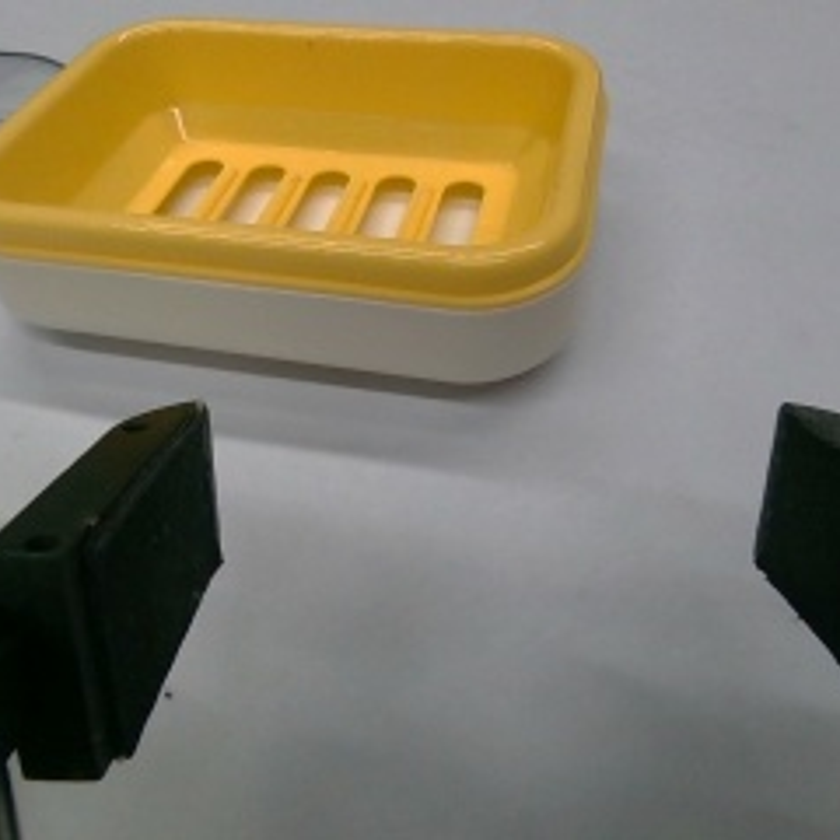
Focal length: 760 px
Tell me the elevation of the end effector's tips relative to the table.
0.028 meters

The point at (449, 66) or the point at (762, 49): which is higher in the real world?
The point at (449, 66)

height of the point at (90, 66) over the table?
0.035 meters

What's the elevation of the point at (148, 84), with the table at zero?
0.024 meters

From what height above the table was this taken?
0.119 meters

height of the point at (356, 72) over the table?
0.028 meters

